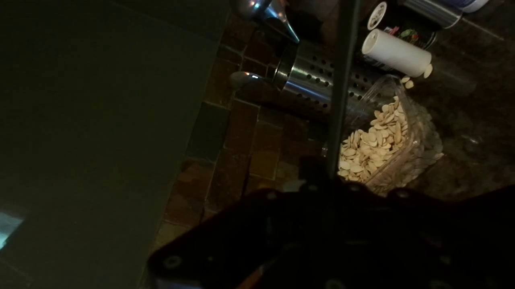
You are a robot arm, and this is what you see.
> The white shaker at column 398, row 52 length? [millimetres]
98 millimetres.
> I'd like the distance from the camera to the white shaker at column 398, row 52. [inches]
Roughly 16.6 inches from the viewpoint.
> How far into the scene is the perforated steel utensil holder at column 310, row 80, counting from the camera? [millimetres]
That's 450 millimetres.
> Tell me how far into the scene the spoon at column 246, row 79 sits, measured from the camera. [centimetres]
Estimated at 44.4 centimetres.
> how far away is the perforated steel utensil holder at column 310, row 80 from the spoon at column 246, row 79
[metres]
Around 0.098 metres, point to point.
